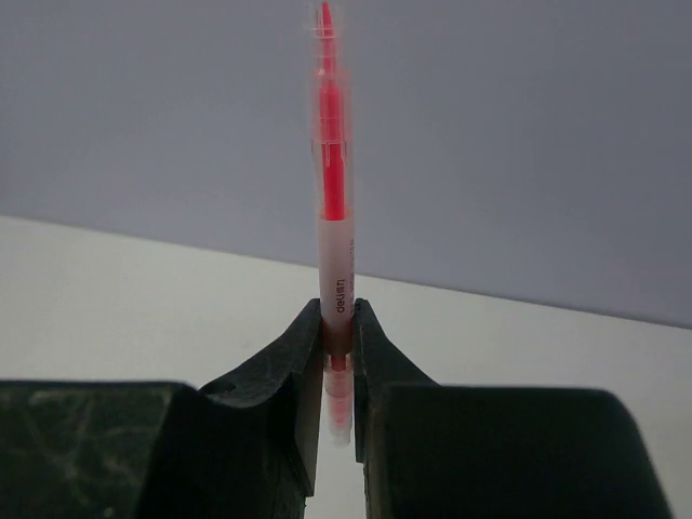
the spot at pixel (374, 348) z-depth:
0.099 meters
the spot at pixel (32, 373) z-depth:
0.479 meters
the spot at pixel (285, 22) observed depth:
0.394 meters
